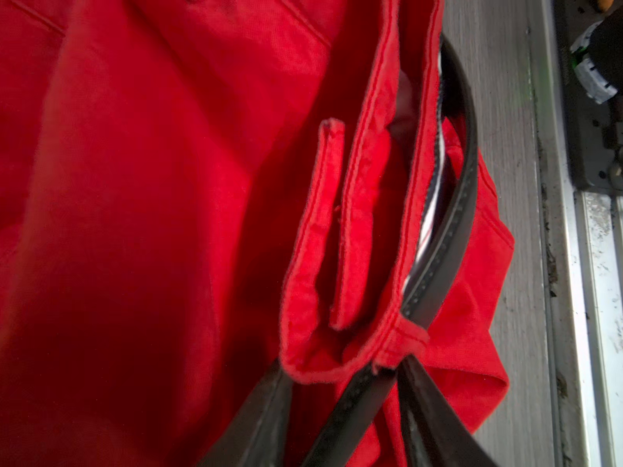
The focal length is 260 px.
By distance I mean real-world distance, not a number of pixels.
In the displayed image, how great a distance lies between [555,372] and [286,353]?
0.202 meters

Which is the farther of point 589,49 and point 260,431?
point 589,49

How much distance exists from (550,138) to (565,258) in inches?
3.55

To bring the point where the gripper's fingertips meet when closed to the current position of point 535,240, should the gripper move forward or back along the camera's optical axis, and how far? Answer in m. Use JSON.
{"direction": "forward", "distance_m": 0.080}

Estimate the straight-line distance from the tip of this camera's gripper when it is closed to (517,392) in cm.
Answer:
14.8

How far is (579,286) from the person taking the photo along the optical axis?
0.169 metres

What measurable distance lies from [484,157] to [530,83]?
0.084m

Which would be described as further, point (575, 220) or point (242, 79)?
point (575, 220)

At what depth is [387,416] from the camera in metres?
0.120

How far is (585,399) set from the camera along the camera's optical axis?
15.7cm

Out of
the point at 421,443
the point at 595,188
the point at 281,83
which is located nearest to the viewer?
the point at 421,443

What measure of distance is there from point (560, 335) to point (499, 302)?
4.9cm

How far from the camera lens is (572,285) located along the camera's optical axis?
0.556ft

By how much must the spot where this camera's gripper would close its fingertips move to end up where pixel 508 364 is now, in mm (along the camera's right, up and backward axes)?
(120, -35, -66)

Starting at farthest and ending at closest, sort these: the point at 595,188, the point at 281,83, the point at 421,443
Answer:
the point at 595,188
the point at 281,83
the point at 421,443

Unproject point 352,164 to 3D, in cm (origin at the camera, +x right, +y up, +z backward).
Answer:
(1.3, 2.0, -7.9)

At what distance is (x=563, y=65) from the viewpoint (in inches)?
7.50

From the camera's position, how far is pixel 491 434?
0.511 feet

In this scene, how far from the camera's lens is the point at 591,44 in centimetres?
17.2

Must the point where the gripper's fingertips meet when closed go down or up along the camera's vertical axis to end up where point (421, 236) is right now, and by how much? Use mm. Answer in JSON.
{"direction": "up", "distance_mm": 46}

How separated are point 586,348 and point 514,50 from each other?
0.747ft

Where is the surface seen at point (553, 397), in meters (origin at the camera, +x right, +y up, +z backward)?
(0.163, -0.104, -0.162)

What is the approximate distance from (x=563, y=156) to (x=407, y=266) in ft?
0.698

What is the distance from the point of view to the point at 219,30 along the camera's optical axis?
8.6 centimetres

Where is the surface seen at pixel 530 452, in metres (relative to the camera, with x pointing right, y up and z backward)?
(0.138, -0.130, -0.154)

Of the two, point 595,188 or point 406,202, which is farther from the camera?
point 595,188

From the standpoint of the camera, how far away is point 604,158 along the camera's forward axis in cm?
17.4
